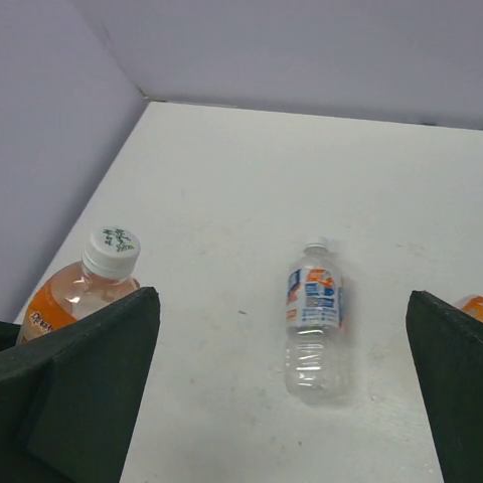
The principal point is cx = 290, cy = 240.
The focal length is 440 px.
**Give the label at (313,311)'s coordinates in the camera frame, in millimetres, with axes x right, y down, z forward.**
(26, 80, 498)

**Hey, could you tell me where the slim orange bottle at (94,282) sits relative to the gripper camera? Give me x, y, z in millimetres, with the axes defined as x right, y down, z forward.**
(-116, 24, 257)

